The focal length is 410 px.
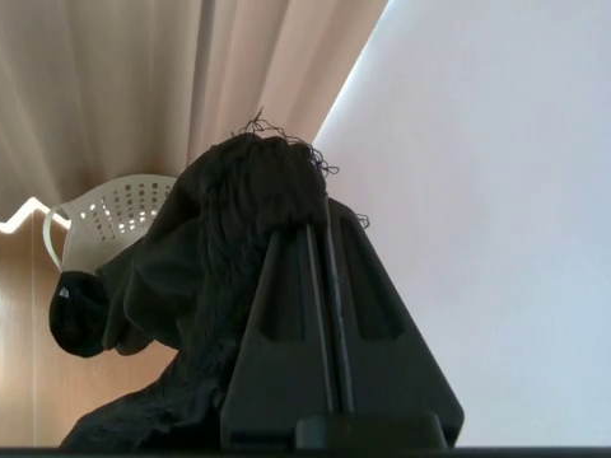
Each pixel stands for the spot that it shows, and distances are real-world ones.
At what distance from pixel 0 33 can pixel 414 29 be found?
68.3 cm

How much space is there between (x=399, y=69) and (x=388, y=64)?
28 mm

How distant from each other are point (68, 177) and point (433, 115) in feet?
2.898

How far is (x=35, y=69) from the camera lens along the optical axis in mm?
733

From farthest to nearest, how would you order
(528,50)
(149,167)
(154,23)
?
(149,167) → (154,23) → (528,50)

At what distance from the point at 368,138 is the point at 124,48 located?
503 millimetres

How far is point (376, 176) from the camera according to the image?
85.4cm

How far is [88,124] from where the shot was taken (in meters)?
0.900

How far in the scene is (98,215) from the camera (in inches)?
39.94

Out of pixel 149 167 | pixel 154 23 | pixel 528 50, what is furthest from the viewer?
pixel 149 167

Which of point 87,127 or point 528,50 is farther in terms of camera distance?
point 87,127

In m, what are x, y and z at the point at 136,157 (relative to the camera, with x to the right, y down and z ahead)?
(-0.433, -0.185, 1.032)

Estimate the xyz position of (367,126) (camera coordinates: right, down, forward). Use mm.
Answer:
(123, -206, 834)

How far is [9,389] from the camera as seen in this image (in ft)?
3.020

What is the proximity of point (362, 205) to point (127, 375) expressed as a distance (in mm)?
729

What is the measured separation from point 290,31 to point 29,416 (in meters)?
1.061

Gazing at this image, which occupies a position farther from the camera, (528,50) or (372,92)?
(372,92)

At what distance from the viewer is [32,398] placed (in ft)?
3.055

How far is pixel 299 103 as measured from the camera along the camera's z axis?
41.96 inches

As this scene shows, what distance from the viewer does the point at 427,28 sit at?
0.642 meters

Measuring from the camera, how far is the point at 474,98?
60.9 centimetres

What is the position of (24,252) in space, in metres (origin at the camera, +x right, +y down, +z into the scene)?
(-0.736, 0.062, 1.031)

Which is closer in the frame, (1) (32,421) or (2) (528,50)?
(2) (528,50)
